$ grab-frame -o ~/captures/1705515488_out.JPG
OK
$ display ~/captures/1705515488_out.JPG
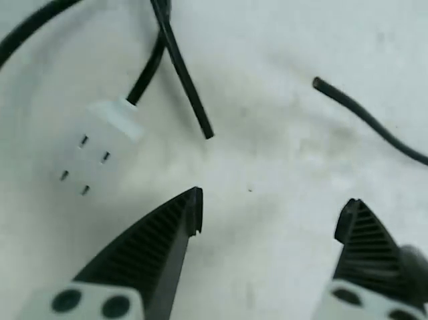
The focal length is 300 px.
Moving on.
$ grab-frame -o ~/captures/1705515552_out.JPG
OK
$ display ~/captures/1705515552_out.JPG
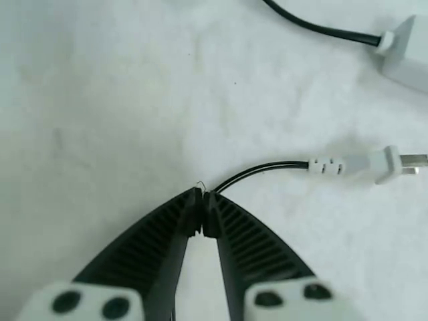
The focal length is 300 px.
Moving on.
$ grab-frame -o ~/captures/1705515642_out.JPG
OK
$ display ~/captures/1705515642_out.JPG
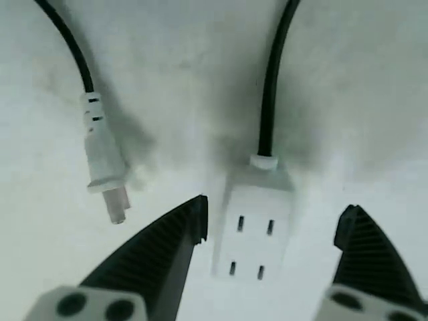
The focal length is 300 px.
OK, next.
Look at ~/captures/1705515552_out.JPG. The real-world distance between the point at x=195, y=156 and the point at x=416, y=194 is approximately 4.7in.
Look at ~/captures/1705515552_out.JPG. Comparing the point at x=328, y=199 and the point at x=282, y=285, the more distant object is the point at x=328, y=199.
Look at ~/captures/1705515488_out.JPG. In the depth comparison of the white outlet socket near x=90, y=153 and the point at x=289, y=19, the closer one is the point at x=289, y=19.
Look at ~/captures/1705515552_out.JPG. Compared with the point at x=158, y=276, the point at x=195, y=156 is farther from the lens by 2.7in.
